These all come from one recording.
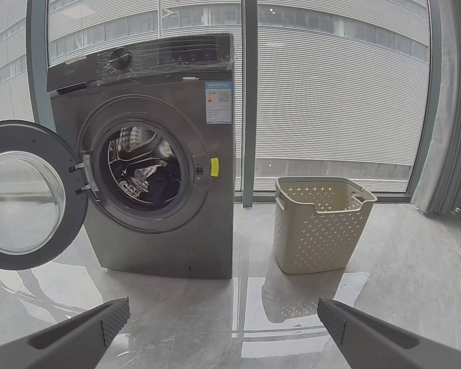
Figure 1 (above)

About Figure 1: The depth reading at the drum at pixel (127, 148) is 59.9 cm.
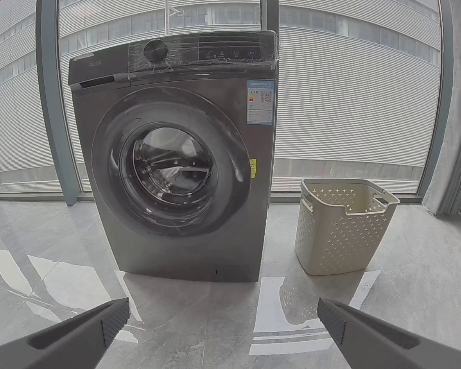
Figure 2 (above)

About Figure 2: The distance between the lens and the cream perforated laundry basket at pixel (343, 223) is 66.5 cm.
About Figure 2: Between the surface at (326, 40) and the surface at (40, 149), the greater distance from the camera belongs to the surface at (40, 149).
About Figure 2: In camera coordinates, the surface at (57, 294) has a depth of 60.1 cm.
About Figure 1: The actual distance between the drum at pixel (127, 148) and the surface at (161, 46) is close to 32.4 cm.
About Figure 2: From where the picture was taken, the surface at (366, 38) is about 98.0 cm away.
